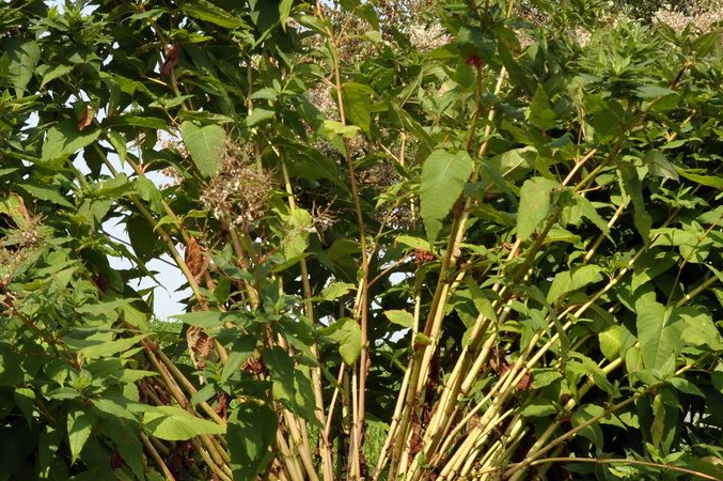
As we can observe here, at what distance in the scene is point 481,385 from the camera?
4.14m

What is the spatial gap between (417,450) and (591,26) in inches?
69.5

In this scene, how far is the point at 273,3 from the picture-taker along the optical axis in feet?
13.5

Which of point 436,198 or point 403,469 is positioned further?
point 403,469

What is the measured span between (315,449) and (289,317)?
115cm

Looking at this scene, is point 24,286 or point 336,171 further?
point 336,171

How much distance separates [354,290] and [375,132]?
0.59 metres

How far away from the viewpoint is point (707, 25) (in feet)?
14.8

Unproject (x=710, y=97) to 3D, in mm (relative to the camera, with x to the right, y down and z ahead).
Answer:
(1215, -497, 4058)

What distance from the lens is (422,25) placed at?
4.49 m

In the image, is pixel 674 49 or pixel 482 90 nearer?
pixel 482 90

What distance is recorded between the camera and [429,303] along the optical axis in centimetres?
450

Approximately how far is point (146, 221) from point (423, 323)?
1.12 meters

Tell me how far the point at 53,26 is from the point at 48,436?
1.37m

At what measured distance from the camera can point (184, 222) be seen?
4.04 metres

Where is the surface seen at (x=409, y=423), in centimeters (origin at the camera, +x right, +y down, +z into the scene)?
(17, 64, 408)

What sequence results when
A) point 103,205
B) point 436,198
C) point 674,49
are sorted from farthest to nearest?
point 674,49
point 103,205
point 436,198

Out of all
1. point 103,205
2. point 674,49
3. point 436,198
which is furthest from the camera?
point 674,49

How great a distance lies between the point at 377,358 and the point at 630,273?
105 cm

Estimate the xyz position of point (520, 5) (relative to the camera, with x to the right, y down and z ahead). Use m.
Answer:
(0.65, -0.96, 4.73)

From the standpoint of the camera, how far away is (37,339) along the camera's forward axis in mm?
3240

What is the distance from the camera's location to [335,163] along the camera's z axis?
13.5ft

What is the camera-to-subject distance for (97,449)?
11.7 ft
